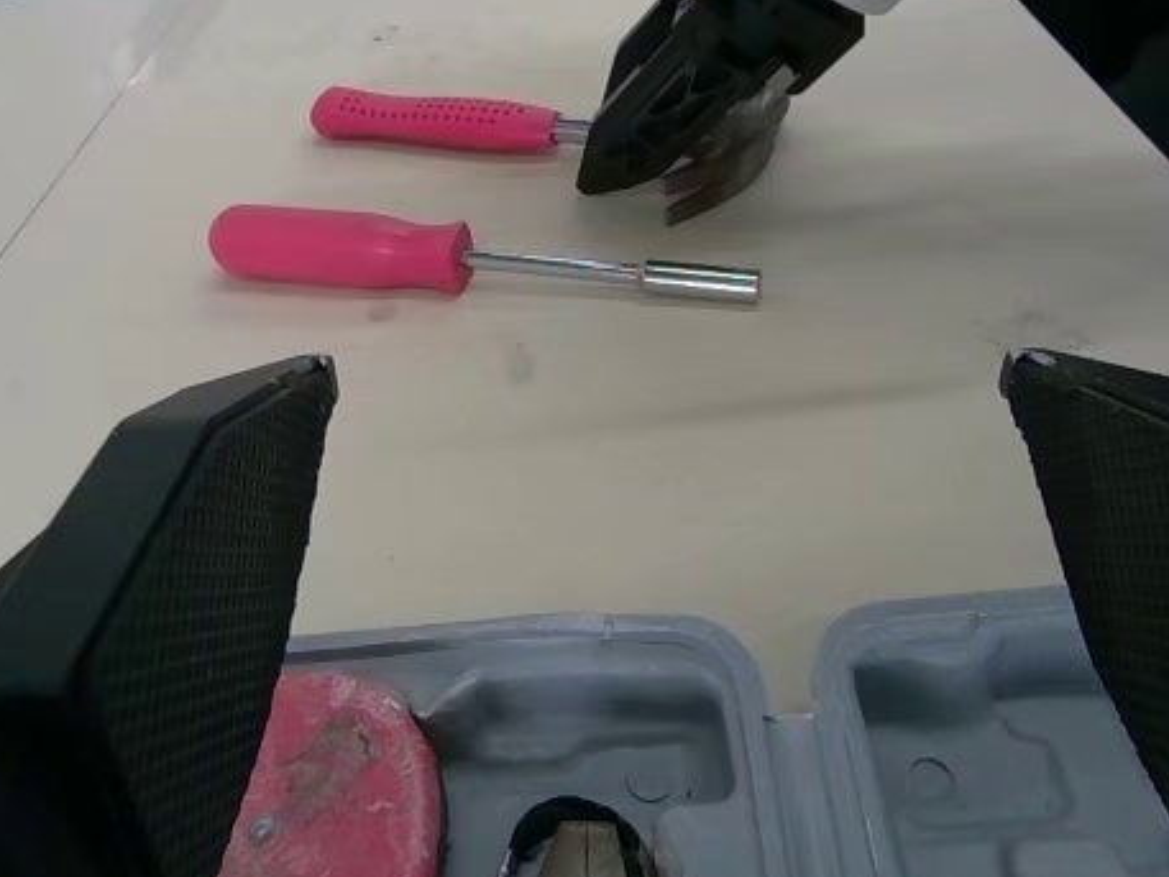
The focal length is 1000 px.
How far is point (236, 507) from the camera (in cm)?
7.5
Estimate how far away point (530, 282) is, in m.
0.303
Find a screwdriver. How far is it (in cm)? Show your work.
Position in the image: (259, 244)
Opposite edges: (210, 238), (760, 285)
Size in the image = √((760 - 210)² + (285 - 238)²) = 552 px
Actual size ≈ 17.4 cm
Depth = focal length × actual size / size in the image = 1000 × 17.4 / 552 = 31.5 cm
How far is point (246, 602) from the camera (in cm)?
7.7
